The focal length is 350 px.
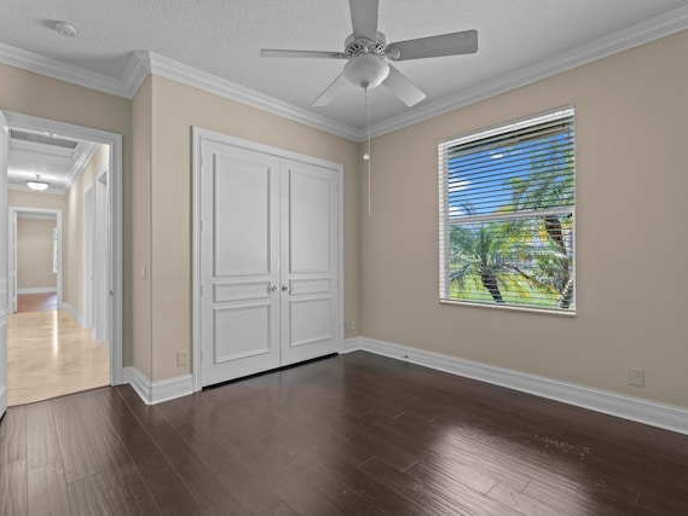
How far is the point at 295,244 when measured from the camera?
3.99 meters

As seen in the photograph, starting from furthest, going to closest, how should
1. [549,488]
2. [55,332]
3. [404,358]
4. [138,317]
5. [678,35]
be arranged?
[55,332], [404,358], [138,317], [678,35], [549,488]

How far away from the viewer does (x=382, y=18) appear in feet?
8.08

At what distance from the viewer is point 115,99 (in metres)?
3.26

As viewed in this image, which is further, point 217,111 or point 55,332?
point 55,332

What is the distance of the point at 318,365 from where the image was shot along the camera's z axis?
3.96 metres

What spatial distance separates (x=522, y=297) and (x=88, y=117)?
4.21 metres

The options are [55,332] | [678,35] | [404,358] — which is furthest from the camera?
[55,332]

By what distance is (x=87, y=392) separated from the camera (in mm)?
3093

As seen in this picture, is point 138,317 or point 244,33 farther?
point 138,317

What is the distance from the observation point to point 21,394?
9.89 feet

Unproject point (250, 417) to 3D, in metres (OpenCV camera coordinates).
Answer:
(-0.70, 1.20, 2.64)

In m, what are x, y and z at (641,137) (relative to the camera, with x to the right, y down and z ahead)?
(2.15, -0.87, 2.62)

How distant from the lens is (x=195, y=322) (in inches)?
124

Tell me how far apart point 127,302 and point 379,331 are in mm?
2782

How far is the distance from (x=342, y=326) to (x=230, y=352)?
1.52 meters

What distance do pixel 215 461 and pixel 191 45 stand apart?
2.95 m

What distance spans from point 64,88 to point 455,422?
4.16m

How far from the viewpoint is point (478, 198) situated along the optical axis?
3575 millimetres

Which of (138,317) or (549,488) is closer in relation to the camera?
(549,488)

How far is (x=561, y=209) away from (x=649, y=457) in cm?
180

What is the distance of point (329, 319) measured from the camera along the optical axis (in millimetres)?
4341

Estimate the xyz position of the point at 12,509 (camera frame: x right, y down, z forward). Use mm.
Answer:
(-1570, 1191, 1643)
